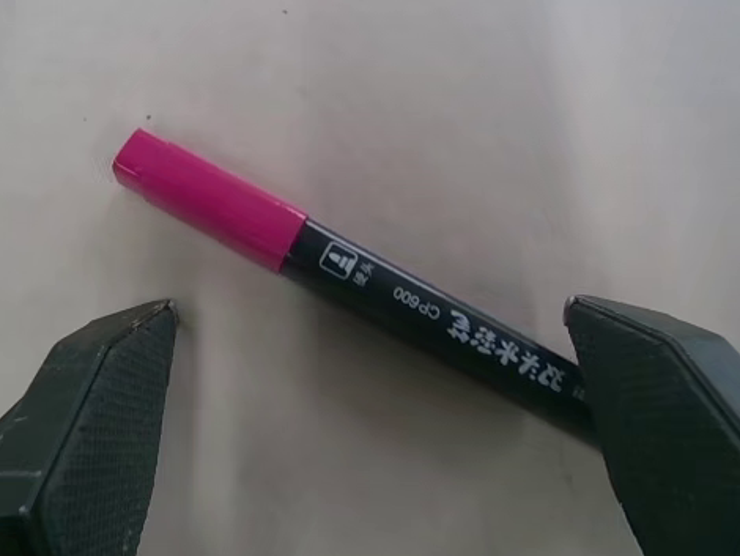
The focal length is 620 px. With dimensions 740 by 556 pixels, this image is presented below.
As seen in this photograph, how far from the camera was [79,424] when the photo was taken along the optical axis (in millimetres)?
62

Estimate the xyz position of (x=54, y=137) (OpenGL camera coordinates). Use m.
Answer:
(-0.055, 0.025, -0.104)

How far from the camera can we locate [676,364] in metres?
0.073

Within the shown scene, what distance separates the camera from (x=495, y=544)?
0.323ft

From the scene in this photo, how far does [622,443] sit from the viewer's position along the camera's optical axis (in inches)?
3.32

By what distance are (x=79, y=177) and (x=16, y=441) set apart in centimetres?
5.8

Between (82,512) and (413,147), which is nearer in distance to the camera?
(82,512)

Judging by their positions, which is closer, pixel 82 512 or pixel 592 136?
pixel 82 512

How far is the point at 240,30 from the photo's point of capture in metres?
0.114

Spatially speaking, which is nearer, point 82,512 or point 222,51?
point 82,512

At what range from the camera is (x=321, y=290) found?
0.100m

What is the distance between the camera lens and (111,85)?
0.108 metres

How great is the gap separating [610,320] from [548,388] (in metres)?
0.018

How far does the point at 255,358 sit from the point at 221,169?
3.2cm

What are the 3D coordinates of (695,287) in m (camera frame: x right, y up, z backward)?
(0.057, -0.002, -0.113)

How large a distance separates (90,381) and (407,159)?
0.226 feet

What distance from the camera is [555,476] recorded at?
0.104 meters

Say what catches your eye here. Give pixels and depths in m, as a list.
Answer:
- pink-ended pen (351, 276): 0.099 m
